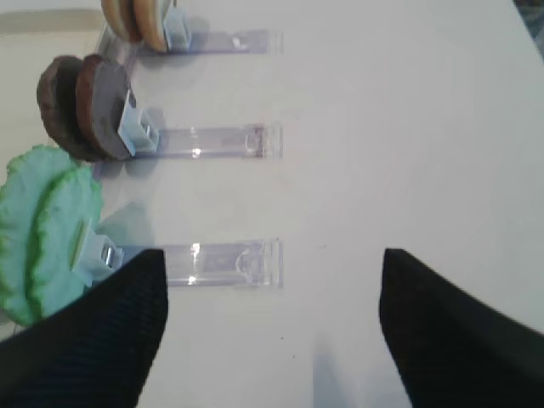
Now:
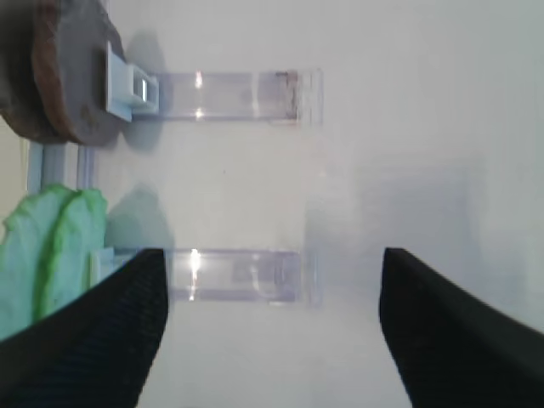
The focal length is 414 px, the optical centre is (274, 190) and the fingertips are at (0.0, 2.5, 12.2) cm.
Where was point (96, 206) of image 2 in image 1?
[96, 190]
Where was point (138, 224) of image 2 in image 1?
[125, 230]
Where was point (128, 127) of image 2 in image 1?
[130, 161]
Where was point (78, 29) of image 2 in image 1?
[110, 75]
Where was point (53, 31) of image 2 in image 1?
[95, 64]
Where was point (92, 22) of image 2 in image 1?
[119, 78]
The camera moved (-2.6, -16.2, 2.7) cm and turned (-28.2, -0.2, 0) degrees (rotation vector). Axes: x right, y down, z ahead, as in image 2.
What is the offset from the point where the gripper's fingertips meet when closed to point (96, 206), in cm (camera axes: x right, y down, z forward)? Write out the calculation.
In image 1: (96, 190)
Lens distortion: small
Corrected for the turn = (96, 190) rotated by (28.2, 0.2, 0) degrees = (74, -32)
Disparity in y = -32 - 206 = -238 px
Pixels from centre = -32 - 190 = -222 px
Depth = (focal length * move down - pixels from centre * move ahead) / disparity = (414 * (-16.2) - (-222) * 2.7) / (-238) = (-6706.8 - (-599.4)) / (-238) = -6107.4 / (-238) = 25.7 cm
Right of the camera = (x - centre x) * depth / focal length = (96 - 274) * 25.7 / 414 = -11.0 cm
Down from the camera = (y - centre y) * depth / focal length = (206 - 190) * 25.7 / 414 = 1.0 cm
From the fingertips = (right, down, depth) - fingertips = (-11.0, 1.0, 25.7) - (0.0, 2.5, 12.2) = (-11.0, -1.5, 13.5) cm
Would closing now pinch that exact spot? no
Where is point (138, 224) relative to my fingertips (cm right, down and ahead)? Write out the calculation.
In image 1: (125, 230)
Lens distortion: small
Corrected for the turn = (125, 230) rotated by (28.2, 0.2, 0) degrees = (115, 17)
Disparity in y = 17 - 224 = -207 px
Pixels from centre = 17 - 190 = -173 px
Depth = (focal length * move down - pixels from centre * move ahead) / disparity = (414 * (-16.2) - (-173) * 2.7) / (-207) = (-6706.8 - (-467.1)) / (-207) = -6239.7 / (-207) = 30.1 cm
Right of the camera = (x - centre x) * depth / focal length = (138 - 274) * 30.1 / 414 = -9.9 cm
Down from the camera = (y - centre y) * depth / focal length = (224 - 190) * 30.1 / 414 = 2.5 cm
From the fingertips = (right, down, depth) - fingertips = (-9.9, 2.5, 30.1) - (0.0, 2.5, 12.2) = (-9.9, 0.0, 17.9) cm
Would closing now pinch that exact spot? no
